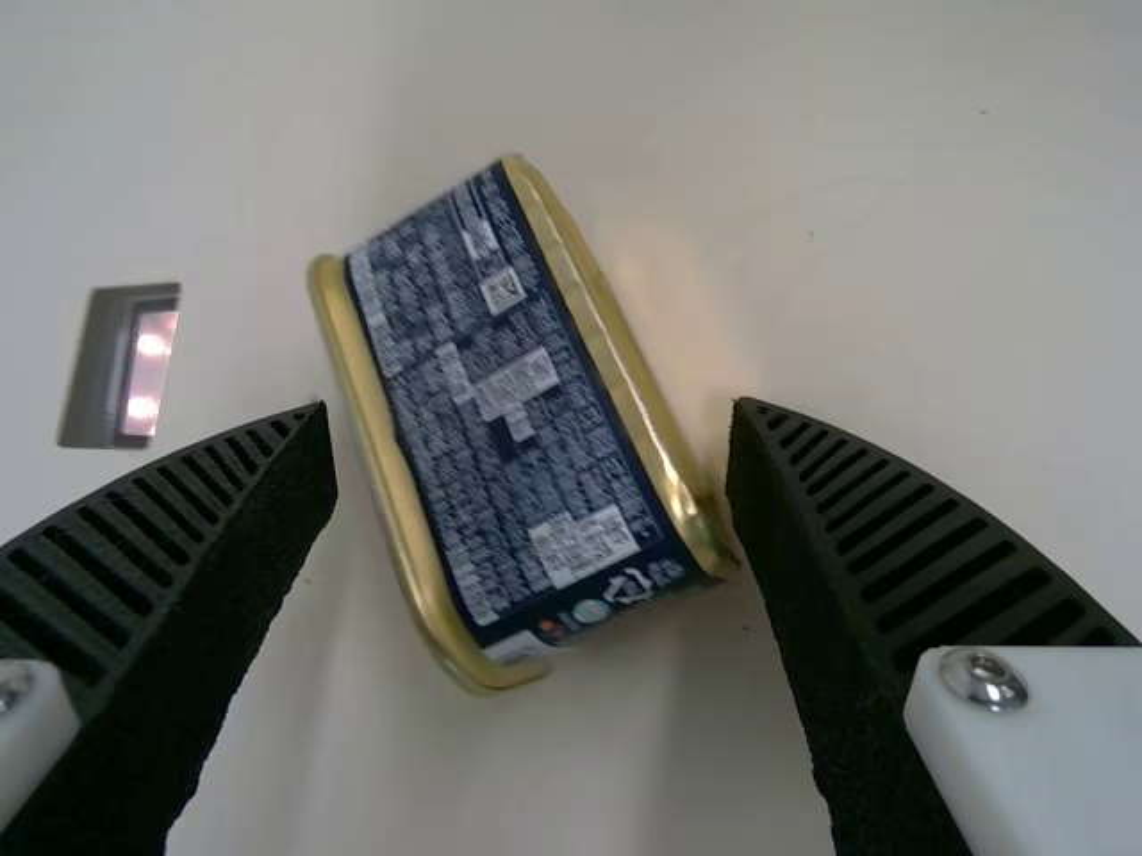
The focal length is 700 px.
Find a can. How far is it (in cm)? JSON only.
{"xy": [537, 480], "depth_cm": 14.0}
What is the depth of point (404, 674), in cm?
19.1
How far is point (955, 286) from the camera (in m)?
0.165
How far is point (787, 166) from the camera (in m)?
0.185
